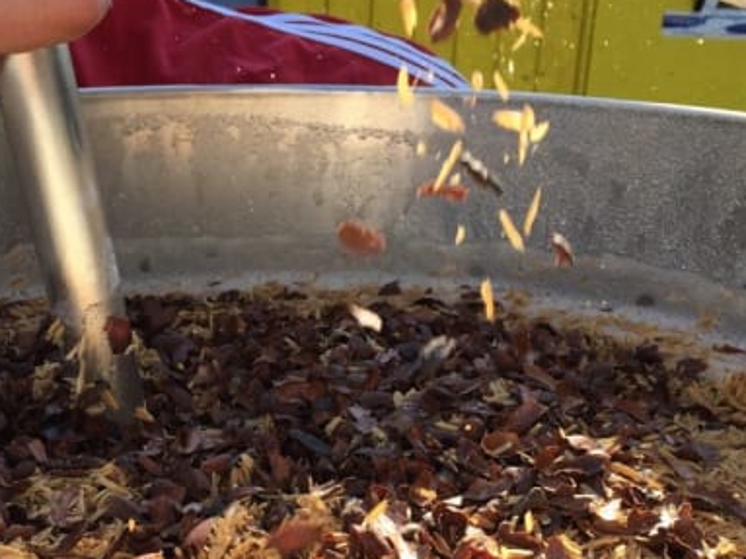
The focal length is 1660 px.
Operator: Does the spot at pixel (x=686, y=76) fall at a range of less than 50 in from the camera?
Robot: no
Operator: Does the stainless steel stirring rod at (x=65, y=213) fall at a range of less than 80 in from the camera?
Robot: yes
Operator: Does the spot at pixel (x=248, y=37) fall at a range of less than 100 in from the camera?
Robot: yes
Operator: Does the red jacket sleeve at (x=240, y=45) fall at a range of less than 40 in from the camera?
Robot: no
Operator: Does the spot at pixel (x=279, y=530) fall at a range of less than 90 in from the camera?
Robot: yes
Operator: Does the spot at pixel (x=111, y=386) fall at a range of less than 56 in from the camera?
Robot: yes
